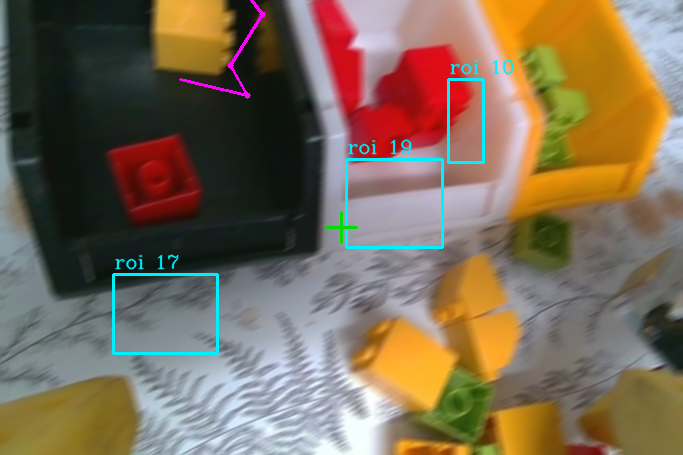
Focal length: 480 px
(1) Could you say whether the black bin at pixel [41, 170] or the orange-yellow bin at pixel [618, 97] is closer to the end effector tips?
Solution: the black bin
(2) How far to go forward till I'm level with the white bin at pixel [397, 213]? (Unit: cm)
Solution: 16.6 cm
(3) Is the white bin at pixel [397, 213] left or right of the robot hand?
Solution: right
